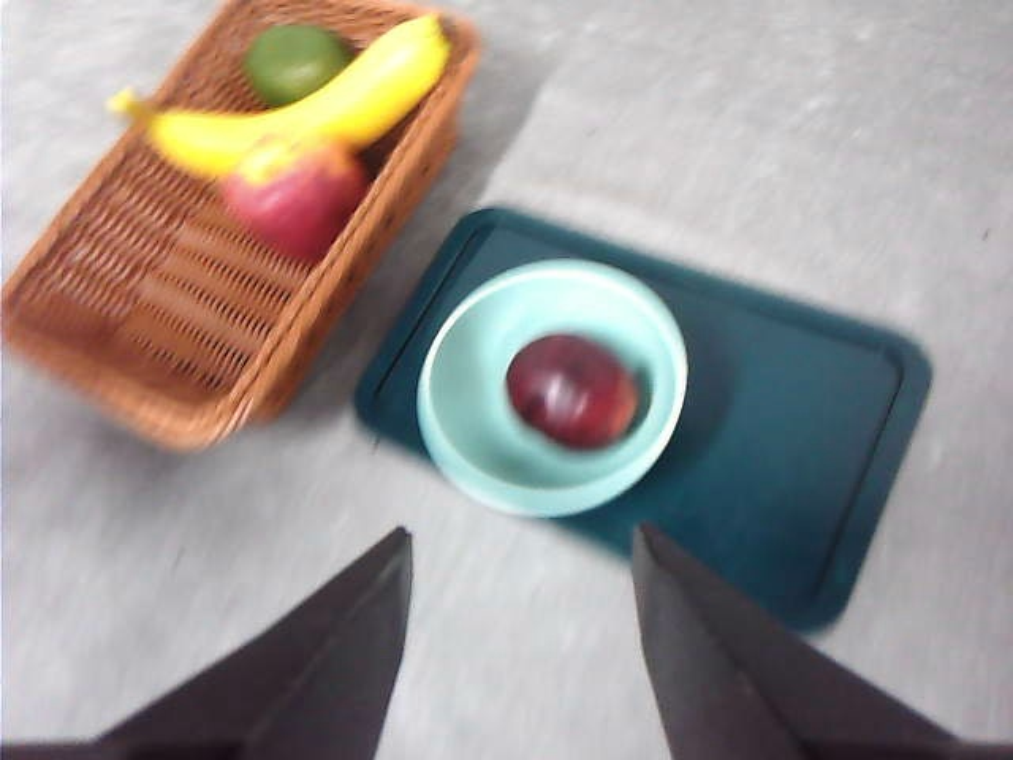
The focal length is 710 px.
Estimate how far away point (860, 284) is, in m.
0.368
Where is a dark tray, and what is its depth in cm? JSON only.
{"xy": [771, 478], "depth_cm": 33.7}
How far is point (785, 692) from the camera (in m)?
0.073
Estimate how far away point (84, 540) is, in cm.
40.4
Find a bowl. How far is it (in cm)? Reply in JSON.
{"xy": [480, 442], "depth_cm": 34.4}
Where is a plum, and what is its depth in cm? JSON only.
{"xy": [572, 388], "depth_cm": 31.2}
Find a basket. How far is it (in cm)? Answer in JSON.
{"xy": [192, 331], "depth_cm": 43.9}
